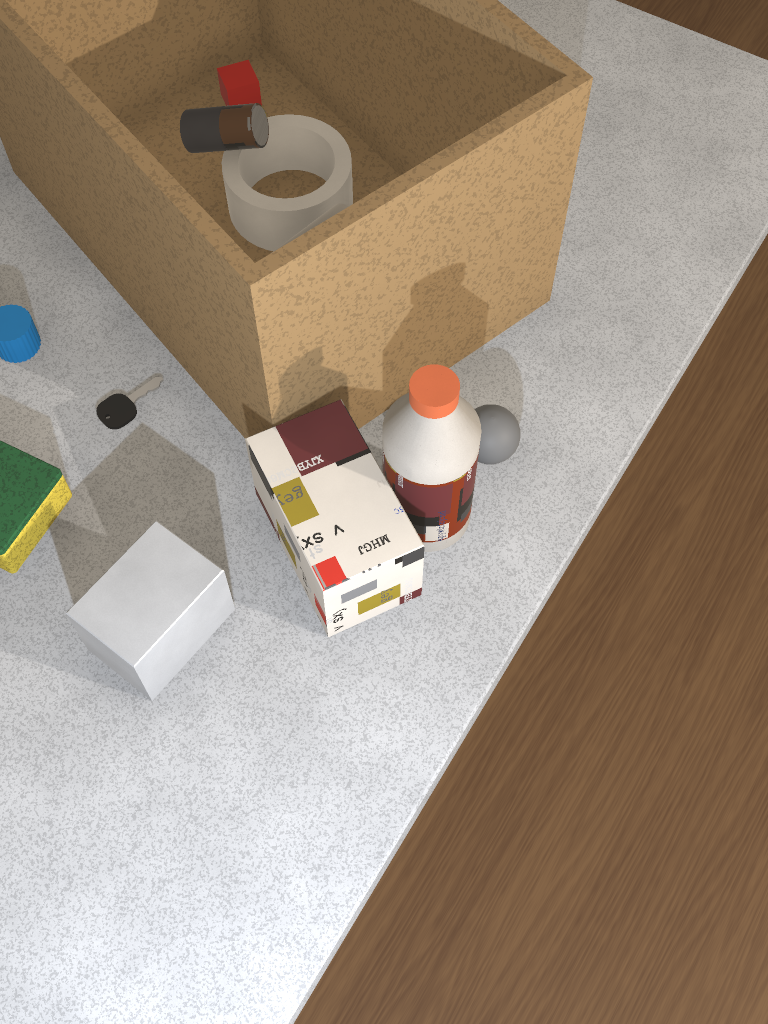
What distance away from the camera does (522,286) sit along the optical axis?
34.41 inches

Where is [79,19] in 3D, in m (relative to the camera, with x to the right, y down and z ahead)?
(-0.234, -0.379, 0.907)

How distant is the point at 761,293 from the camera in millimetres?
1723

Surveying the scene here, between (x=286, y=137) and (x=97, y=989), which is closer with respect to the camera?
(x=97, y=989)

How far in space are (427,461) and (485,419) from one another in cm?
11.7

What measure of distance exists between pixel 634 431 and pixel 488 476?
115mm

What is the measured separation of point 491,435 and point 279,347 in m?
0.18

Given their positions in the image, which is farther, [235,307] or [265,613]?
[265,613]

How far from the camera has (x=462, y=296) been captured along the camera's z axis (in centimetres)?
82.4

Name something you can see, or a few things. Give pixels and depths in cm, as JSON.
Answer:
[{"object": "cap", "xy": [17, 334], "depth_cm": 87.5}, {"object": "box", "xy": [153, 609], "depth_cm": 73.2}]

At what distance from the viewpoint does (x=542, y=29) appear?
3.498 ft

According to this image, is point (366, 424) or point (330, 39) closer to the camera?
point (366, 424)

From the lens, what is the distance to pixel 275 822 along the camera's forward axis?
28.87 inches

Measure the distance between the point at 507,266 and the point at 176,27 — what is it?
371mm

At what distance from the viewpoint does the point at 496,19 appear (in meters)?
0.76

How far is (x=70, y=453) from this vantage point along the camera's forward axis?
0.86 m

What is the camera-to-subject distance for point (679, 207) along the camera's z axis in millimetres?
967

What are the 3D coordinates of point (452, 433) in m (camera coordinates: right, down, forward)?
(0.041, -0.047, 0.711)
